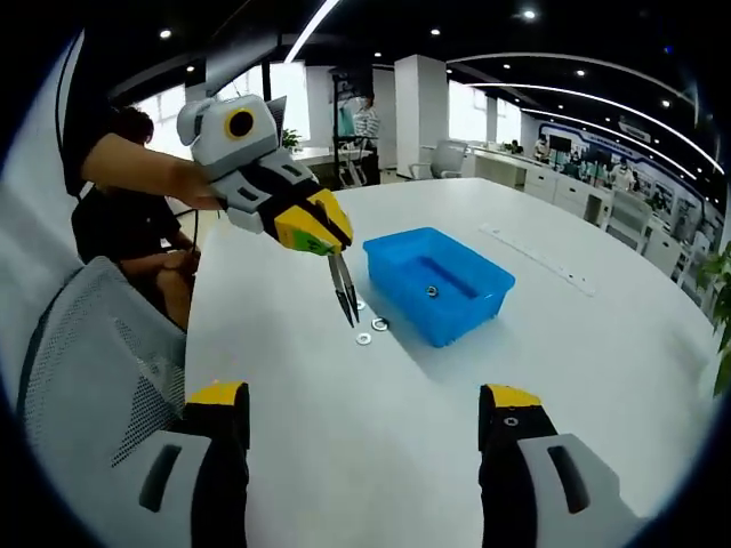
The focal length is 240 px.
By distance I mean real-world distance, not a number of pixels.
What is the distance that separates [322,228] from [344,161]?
226.3cm

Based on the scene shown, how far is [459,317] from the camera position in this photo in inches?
8.25

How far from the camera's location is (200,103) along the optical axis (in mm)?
126

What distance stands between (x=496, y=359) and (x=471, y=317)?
2.10 inches

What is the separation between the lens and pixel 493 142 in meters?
4.792

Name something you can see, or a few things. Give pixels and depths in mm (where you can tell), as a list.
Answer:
- table [343,446]: 152 mm
- tweezers [343,287]: 186 mm
- blue container [457,308]
- washers [363,339]: 248 mm

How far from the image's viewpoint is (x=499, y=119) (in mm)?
4509

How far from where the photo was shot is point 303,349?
23.6cm

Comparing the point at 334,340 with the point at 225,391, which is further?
the point at 334,340

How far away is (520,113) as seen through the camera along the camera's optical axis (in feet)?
14.576

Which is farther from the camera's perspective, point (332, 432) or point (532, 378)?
point (532, 378)

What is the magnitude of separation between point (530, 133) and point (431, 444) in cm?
777.3

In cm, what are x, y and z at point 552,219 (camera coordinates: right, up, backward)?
(59.2, 18.8, -58.5)

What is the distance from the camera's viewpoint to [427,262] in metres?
0.368

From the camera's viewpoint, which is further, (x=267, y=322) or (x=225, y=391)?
(x=267, y=322)

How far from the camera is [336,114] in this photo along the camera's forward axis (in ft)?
5.203

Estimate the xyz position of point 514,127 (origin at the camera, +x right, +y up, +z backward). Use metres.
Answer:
(4.042, 4.147, -4.700)

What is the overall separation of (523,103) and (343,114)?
6011mm
